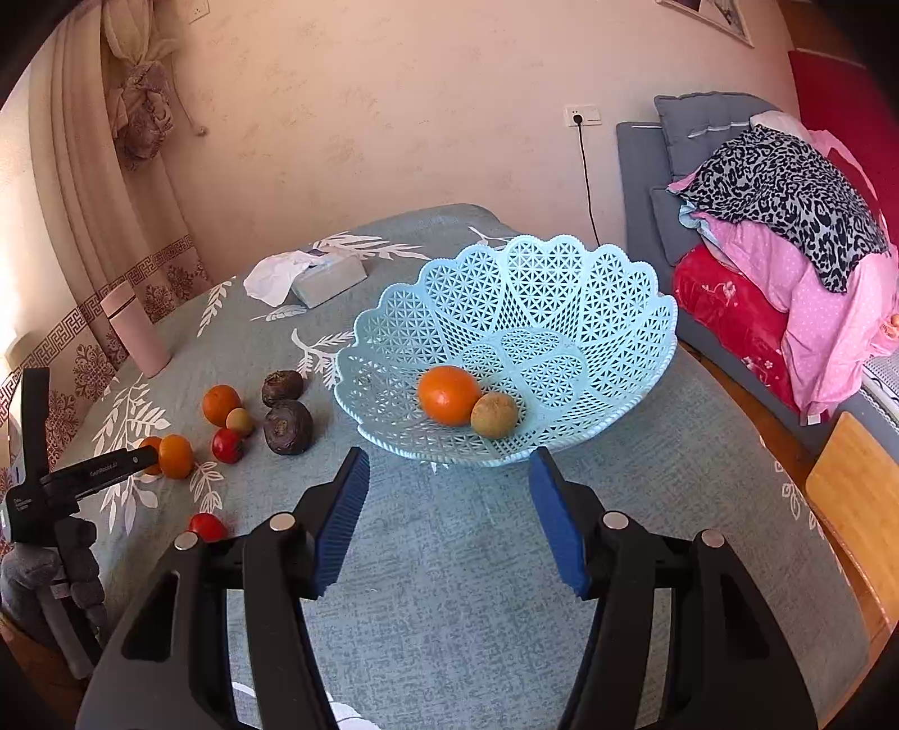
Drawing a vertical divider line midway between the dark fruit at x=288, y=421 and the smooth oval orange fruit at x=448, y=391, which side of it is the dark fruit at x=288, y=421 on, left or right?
left
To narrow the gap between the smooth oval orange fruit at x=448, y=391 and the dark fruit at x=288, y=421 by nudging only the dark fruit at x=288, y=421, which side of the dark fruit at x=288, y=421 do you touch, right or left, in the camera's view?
left
